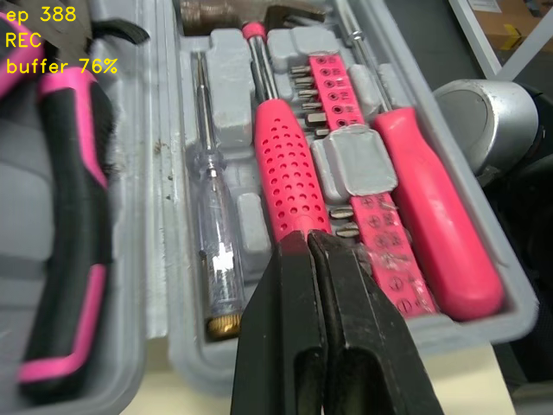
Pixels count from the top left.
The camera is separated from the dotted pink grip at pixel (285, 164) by 125 millimetres.
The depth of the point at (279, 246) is 80 millimetres.
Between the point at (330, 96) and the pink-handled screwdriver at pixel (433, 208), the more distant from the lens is the point at (330, 96).
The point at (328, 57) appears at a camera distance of 156 millimetres.
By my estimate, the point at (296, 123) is 138 millimetres from the camera.
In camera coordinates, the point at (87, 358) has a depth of 87 millimetres.
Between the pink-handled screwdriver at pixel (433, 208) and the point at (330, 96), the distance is 65 millimetres.
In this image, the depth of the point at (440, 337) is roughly 107 millimetres.
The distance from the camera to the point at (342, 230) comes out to 122 millimetres.
